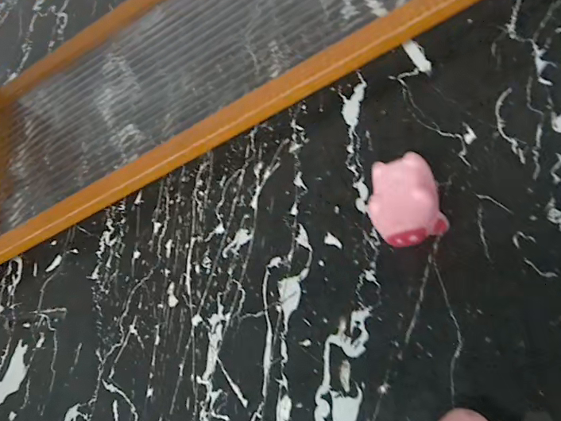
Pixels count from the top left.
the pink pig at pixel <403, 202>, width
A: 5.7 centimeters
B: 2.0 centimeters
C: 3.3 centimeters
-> C
